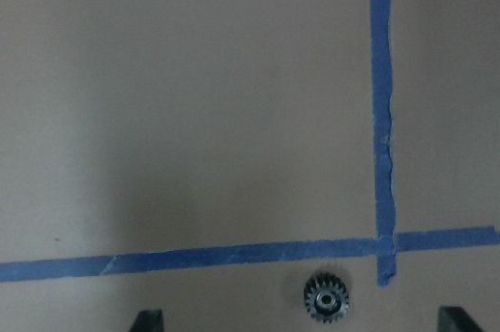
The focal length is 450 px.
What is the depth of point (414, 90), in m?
0.217
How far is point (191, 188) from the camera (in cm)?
22.3
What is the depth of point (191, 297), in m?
0.230
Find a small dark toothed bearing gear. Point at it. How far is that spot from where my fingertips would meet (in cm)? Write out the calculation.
Where the fingertips would meet: at (297, 317), depth ~ 16.0 cm
Small dark toothed bearing gear: at (325, 294), depth ~ 22.6 cm
Forward = object depth - fingertip depth = 22.6 - 16.0 = 6.6 cm
Right of the fingertips ~ 1.9 cm
Down from the fingertips ~ 1.2 cm
Distance = sqrt(forward**2 + right**2 + down**2) = sqrt(6.6**2 + 1.9**2 + 1.2**2) = 7.0 cm
